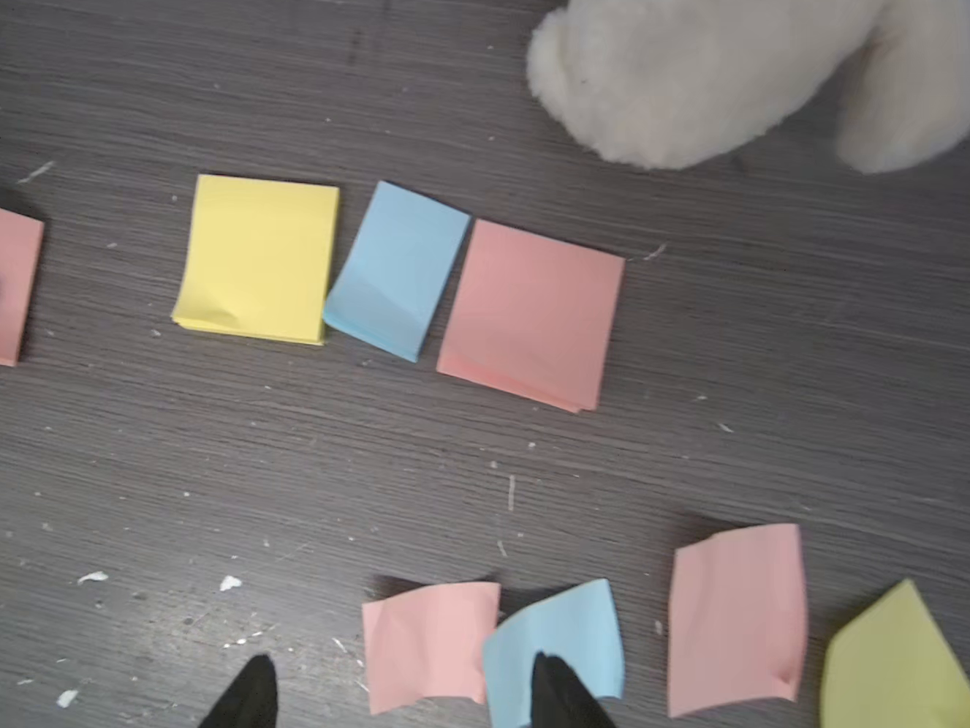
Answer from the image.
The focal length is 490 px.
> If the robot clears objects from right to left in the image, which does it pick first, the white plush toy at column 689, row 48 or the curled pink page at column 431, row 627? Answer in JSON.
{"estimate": "the white plush toy"}
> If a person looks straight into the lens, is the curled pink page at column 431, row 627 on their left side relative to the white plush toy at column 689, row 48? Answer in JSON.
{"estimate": "no"}
